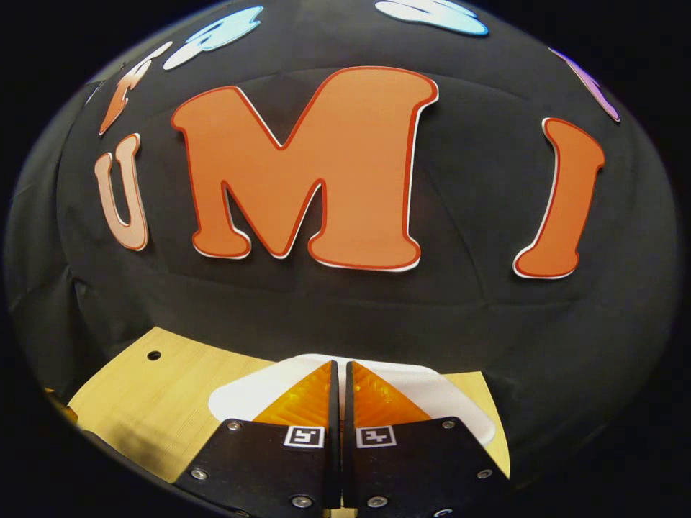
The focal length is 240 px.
the spot at pixel (350, 265) depth from viewpoint: 30 centimeters
the spot at pixel (458, 254) camera depth: 28 centimeters
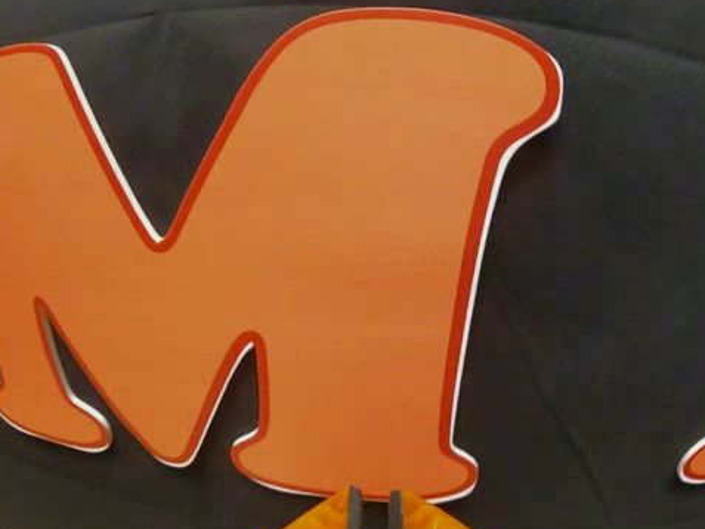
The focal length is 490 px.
the spot at pixel (28, 282) depth from viewpoint: 22 centimeters
the spot at pixel (16, 46) camera depth: 18 centimeters
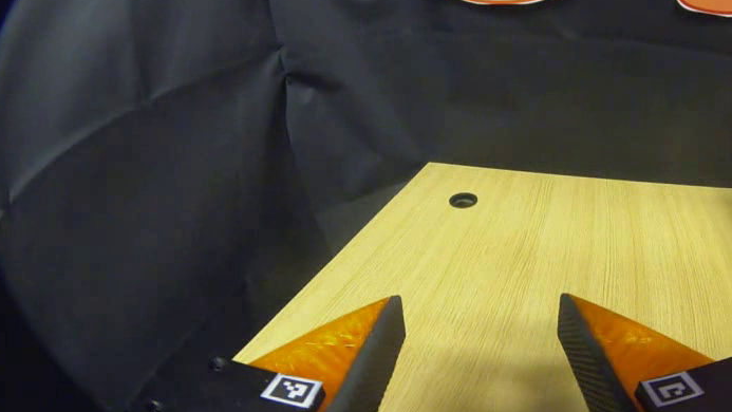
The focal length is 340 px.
the wooden table @ (542, 248) depth from viewpoint: 41 centimeters
the spot at pixel (230, 52) camera depth: 48 centimeters
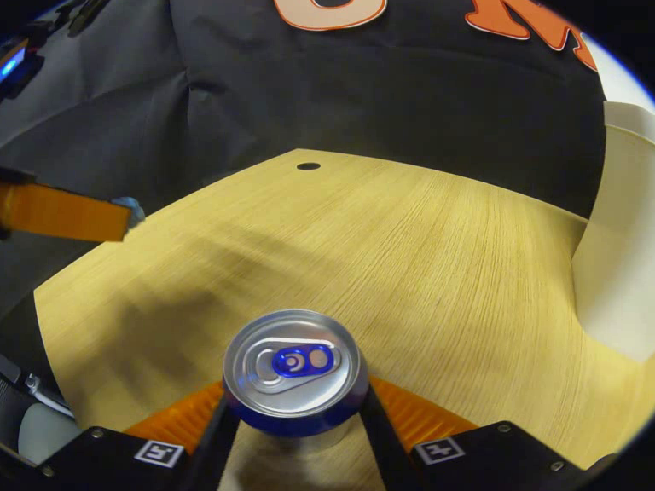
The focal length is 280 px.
the pop can @ (295, 371) depth from viewpoint: 10 centimeters
the spot at pixel (371, 119) camera depth: 56 centimeters
